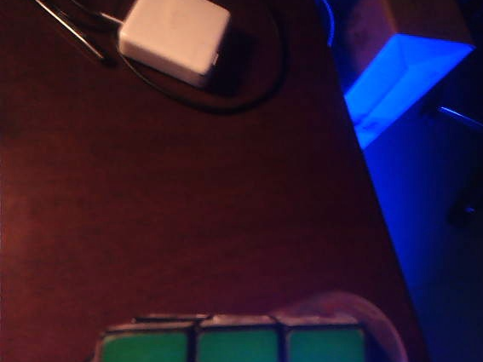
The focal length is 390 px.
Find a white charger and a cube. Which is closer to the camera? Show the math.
White charger: pixel (174, 28), depth ≈ 33.3 cm
Cube: pixel (234, 354), depth ≈ 8.5 cm
Comparison: 8.5 < 33.3
Answer: cube
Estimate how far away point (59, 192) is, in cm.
28.4
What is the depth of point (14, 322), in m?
0.246
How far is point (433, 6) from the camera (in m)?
0.466
